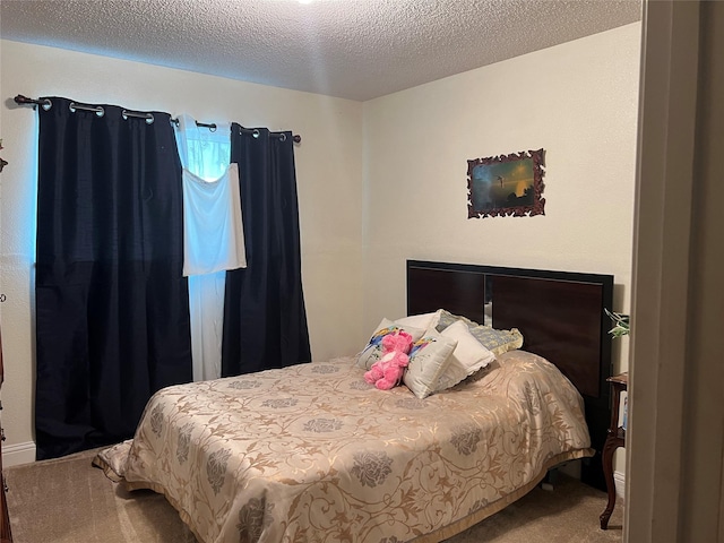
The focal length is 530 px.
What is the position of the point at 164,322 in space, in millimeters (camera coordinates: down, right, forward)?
(350, -1343, 3604)

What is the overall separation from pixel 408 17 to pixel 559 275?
1647 millimetres

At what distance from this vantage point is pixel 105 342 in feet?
11.1

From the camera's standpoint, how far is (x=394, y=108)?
4289 millimetres

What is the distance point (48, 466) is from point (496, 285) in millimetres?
2952

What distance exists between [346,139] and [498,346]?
2.31 meters

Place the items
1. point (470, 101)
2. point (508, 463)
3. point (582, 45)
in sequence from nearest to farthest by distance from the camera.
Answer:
point (508, 463), point (582, 45), point (470, 101)

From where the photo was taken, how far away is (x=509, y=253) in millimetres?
3428

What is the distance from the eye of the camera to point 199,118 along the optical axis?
12.4 feet

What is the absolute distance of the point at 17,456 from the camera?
3191 mm

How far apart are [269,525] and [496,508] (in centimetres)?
113

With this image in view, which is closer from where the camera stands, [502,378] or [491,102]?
[502,378]

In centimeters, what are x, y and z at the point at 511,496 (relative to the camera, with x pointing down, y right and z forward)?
(106, 71, 251)

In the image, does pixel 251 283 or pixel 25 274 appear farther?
pixel 251 283

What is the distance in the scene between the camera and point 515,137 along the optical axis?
3.37 metres

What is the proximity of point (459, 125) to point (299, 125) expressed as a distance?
1.31m

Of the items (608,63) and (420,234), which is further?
(420,234)

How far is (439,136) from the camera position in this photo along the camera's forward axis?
153 inches

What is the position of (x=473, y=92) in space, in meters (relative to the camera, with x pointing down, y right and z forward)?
(-1.23, 0.76, 3.63)

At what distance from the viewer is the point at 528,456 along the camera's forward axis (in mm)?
2615

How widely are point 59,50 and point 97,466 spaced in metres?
2.52

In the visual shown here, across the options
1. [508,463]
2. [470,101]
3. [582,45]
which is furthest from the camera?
[470,101]

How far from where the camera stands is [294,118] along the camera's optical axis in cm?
423
